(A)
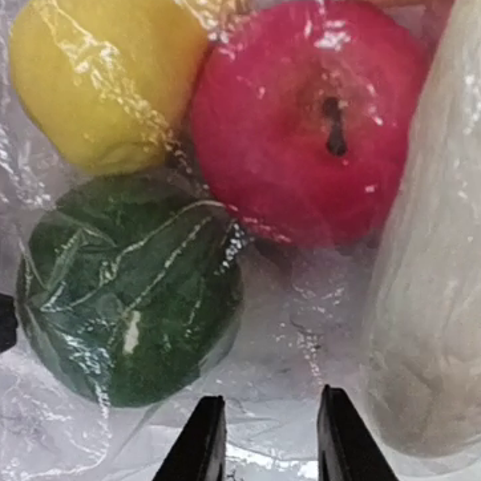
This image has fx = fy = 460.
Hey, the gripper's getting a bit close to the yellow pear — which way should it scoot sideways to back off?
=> right
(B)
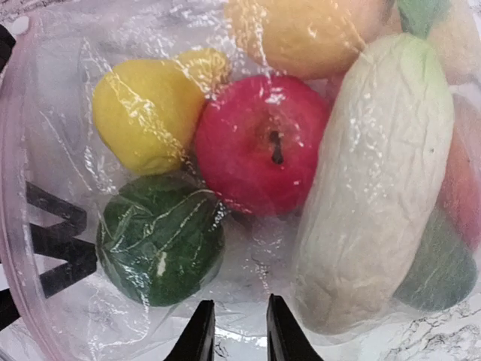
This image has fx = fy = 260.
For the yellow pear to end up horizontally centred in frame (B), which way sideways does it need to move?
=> right
